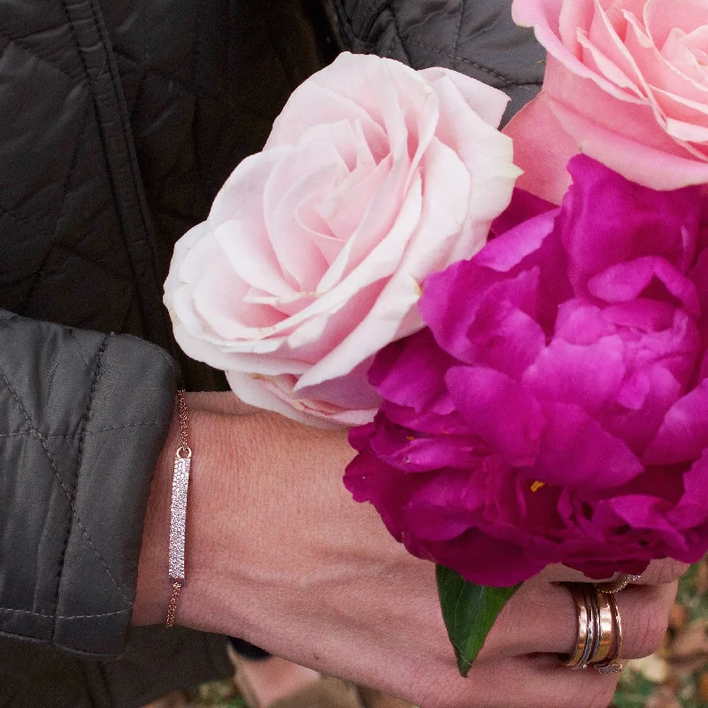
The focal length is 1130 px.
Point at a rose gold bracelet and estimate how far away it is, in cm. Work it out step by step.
Pixel: (179, 511)
Edges: (172, 626), (182, 390)
Span in the image = √((182 - 172)² + (626 - 390)²) = 236 px
Actual span ≈ 6.1 cm
Distance = focal length · actual span / span in the image = 1130 · 6.1 / 236 = 29.2 cm
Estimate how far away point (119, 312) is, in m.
0.381
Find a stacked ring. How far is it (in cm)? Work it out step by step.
Pixel: (596, 630)
Edges: (591, 584), (600, 673)
Span in the image = √((600 - 591)² + (673 - 584)²) = 89 px
Actual span ≈ 2.3 cm
Distance = focal length · actual span / span in the image = 1130 · 2.3 / 89 = 29.2 cm
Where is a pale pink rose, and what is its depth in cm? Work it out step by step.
Pixel: (340, 232)
Edges: (228, 378), (462, 75)
Span in the image = √((462 - 228)² + (378 - 75)²) = 383 px
Actual span ≈ 7.5 cm
Distance = focal length · actual span / span in the image = 1130 · 7.5 / 383 = 22.1 cm
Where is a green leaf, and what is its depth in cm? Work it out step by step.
Pixel: (468, 612)
Edges: (464, 578), (466, 674)
Span in the image = √((466 - 464)² + (674 - 578)²) = 96 px
Actual span ≈ 1.9 cm
Distance = focal length · actual span / span in the image = 1130 · 1.9 / 96 = 22.4 cm
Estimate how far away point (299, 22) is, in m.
0.371
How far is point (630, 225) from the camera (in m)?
0.205
